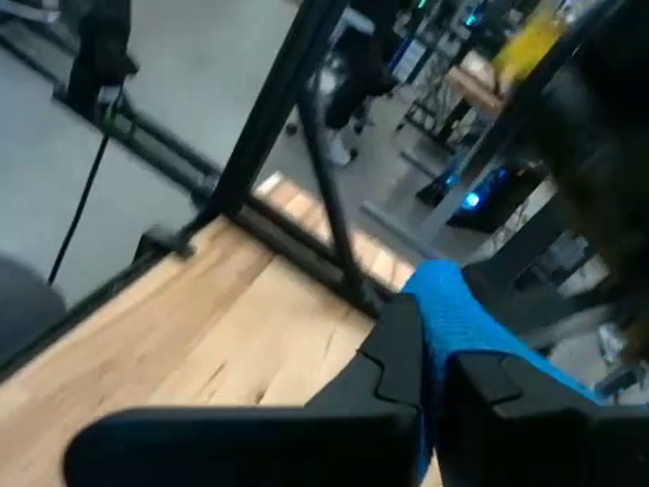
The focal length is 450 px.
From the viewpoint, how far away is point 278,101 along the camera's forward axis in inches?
21.96

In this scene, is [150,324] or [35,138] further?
[35,138]

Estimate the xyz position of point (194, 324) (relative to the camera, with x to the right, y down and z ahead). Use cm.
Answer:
(-14.2, 8.9, 51.7)

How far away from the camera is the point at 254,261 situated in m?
0.63

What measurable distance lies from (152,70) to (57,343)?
83.69 inches

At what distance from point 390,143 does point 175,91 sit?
1.46 metres

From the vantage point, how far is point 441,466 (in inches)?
3.04

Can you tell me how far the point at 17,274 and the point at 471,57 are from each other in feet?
6.73

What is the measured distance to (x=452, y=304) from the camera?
0.300ft

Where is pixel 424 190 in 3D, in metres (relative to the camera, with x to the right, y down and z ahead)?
(0.618, -0.324, 2.728)

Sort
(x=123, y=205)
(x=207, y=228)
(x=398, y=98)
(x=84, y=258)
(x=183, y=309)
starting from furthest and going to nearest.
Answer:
(x=398, y=98) > (x=123, y=205) > (x=84, y=258) > (x=207, y=228) > (x=183, y=309)

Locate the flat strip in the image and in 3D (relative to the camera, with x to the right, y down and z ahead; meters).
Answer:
(444, 302), at (0.025, 0.012, 0.093)

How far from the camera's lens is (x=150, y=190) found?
1638mm

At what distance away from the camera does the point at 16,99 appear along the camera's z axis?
5.504 feet

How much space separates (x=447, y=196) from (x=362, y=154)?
737 mm

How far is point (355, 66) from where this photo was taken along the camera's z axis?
7.267 ft

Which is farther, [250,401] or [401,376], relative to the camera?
[250,401]

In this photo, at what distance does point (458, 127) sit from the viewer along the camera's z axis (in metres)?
3.11
